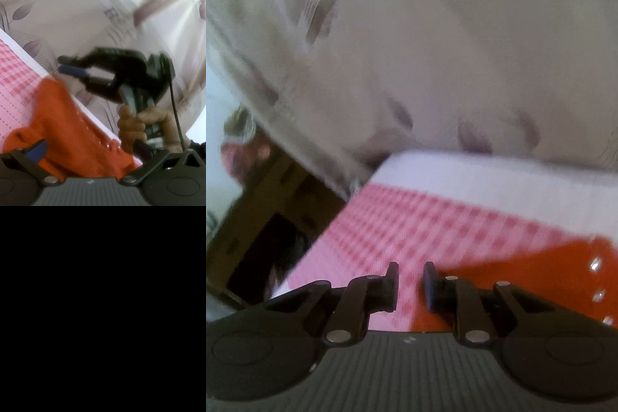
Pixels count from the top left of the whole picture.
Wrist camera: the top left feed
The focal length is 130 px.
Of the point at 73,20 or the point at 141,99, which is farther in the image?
the point at 73,20

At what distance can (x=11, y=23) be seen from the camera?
31.2 centimetres

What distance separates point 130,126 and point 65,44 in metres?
0.327

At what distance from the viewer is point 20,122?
14.9cm

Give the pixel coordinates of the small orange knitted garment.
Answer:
(63, 125)

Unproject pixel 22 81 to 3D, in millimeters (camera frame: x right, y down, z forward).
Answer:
(-158, -45, 227)

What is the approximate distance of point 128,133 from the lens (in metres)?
0.197

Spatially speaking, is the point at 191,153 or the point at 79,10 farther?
the point at 79,10

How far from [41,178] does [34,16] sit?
1.529ft

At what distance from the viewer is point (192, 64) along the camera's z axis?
1.563 feet

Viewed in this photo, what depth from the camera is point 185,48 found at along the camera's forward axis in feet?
1.470

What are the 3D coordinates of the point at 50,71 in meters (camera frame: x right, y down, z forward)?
(-0.170, -0.104, 0.398)

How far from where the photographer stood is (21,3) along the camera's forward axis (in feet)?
0.957

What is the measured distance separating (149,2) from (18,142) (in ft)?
1.787

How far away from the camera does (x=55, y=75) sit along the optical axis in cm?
40.2

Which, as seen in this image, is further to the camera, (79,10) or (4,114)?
(79,10)

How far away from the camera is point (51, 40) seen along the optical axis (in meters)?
0.368

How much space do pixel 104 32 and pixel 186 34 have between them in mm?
366
